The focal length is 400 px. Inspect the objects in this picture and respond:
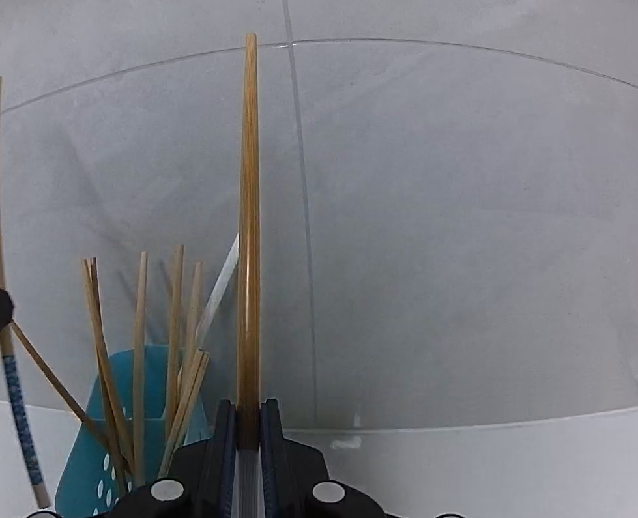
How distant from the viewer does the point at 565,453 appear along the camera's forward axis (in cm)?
32.6

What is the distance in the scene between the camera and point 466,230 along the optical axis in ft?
0.844

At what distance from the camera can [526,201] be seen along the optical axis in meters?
0.244

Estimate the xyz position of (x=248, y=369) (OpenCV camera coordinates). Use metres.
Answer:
(-0.022, 0.035, 0.124)

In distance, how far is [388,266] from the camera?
27.3 centimetres

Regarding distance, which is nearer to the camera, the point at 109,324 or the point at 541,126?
the point at 541,126

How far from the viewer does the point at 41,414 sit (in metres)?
0.368

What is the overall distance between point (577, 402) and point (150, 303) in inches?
17.06

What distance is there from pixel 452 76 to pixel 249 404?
20.3 cm

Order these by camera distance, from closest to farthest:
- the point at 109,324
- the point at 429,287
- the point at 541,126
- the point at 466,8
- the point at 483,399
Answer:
the point at 466,8
the point at 541,126
the point at 429,287
the point at 109,324
the point at 483,399

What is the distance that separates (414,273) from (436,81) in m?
0.130

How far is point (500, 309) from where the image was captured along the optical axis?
28.9 centimetres

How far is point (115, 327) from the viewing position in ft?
0.997

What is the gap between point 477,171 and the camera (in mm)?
236

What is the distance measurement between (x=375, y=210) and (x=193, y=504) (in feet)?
0.686

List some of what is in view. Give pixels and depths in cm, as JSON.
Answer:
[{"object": "holder", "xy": [86, 468], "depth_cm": 21.0}, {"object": "white counter", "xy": [470, 477], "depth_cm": 31.7}]

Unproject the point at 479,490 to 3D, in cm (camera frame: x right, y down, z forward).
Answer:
(15.8, 20.3, 30.4)

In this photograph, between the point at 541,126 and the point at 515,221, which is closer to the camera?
the point at 541,126
